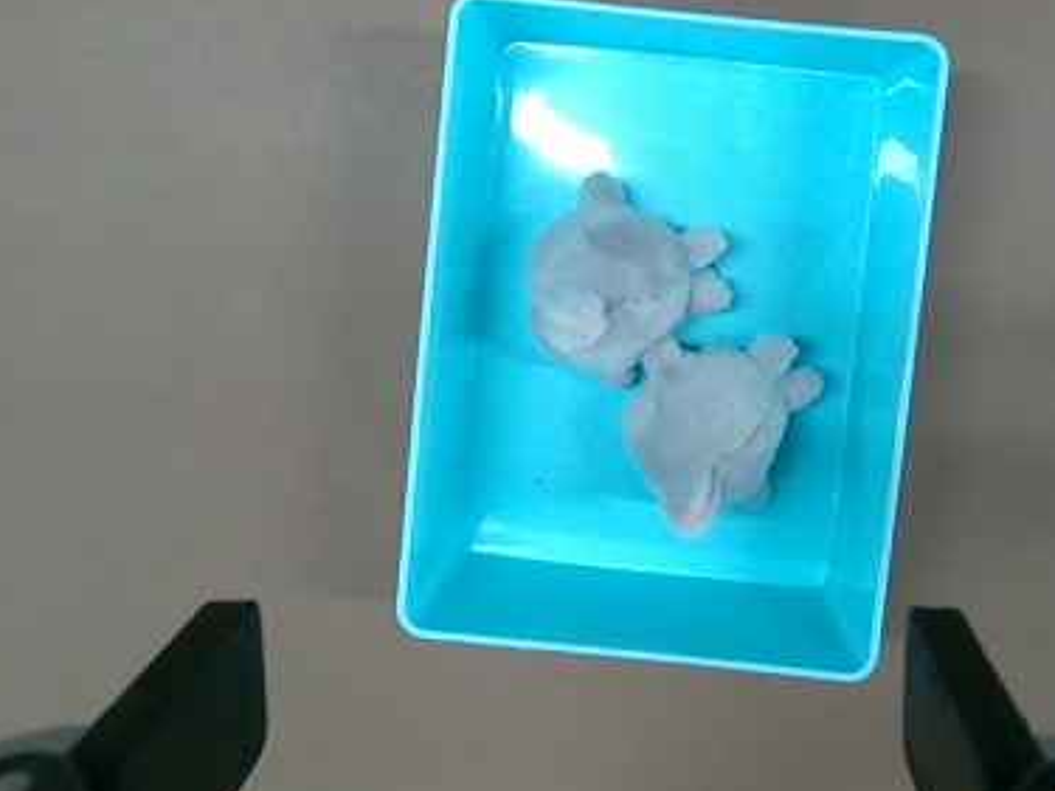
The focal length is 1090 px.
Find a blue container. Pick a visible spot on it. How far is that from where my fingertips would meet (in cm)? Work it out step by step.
Where the fingertips would meet: pixel (584, 669), depth ≈ 16.4 cm
Blue container: pixel (834, 173), depth ≈ 63.0 cm
Forward = object depth − fingertip depth = 63.0 − 16.4 = 46.6 cm
Right of the fingertips ≈ 11.5 cm
Down from the fingertips ≈ -11.1 cm
Distance = √(forward² + right² + down²) = √(46.6² + 11.5² + (-11.1)²) = 49.3 cm
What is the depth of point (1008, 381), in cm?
63.6
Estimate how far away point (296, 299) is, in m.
0.634
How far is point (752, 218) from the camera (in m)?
0.632
